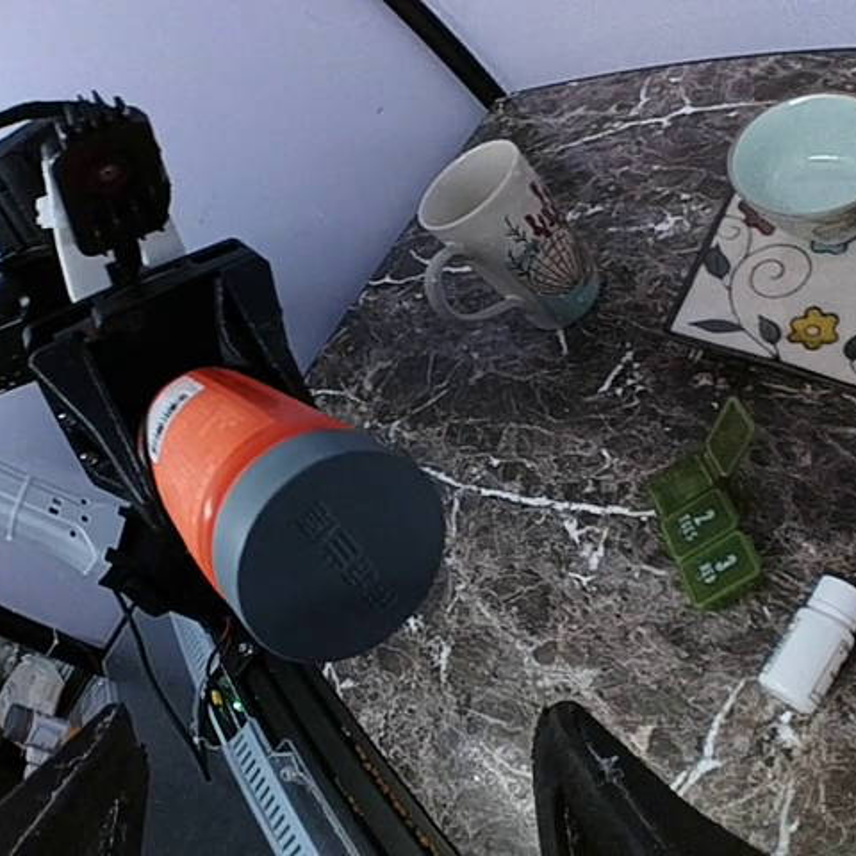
Query: Should the gripper move right or left so that it ends up closer to the floral tray at pixel 831,312?
Result: Right
Query: Gripper should close in on the mug at pixel 494,218. Down or up in the image?
Result: Up
Query: Based on the image, should the gripper go left or right to approach the mug at pixel 494,218?
Result: Right
Query: right or left: where does the white bottle at pixel 808,658 have to go to get to the mug at pixel 494,218?
Result: Left
Query: Does the mug at pixel 494,218 have to move farther from or closer to the camera to get to the white bottle at pixel 808,658?
Result: Closer
Query: Would going 10cm forward leave the gripper's fingertips short of the floral tray at pixel 831,312?
Result: Yep
